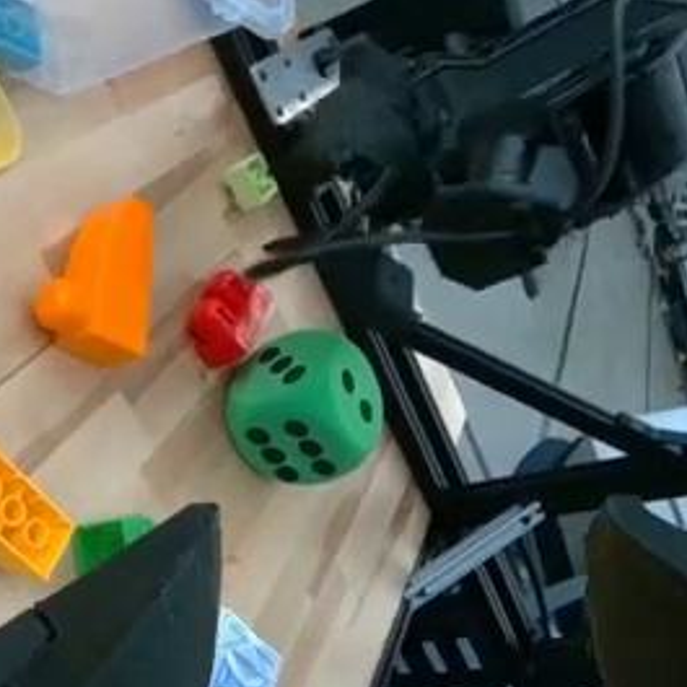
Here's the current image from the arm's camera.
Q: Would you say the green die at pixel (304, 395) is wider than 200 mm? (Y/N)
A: N.
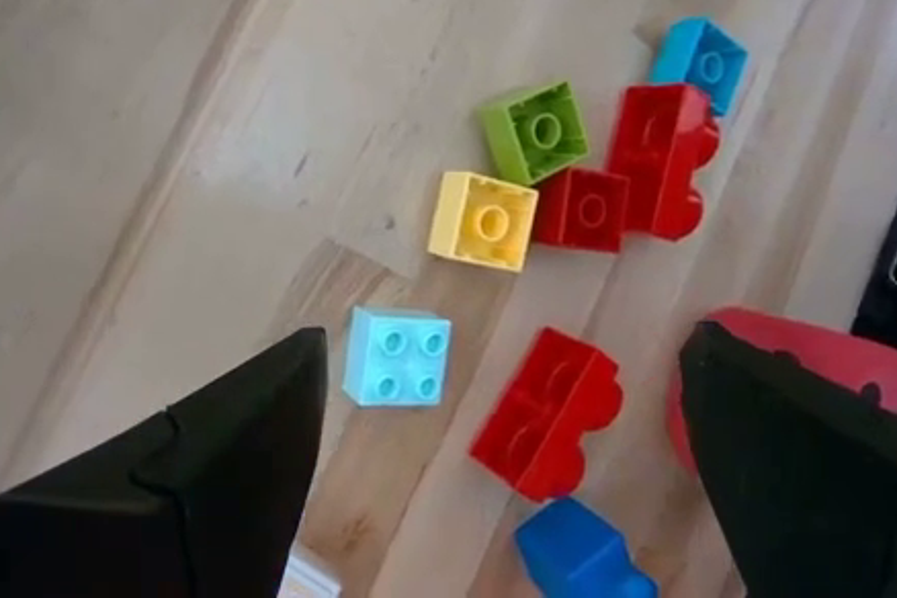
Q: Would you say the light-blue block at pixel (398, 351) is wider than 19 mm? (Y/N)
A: Y.
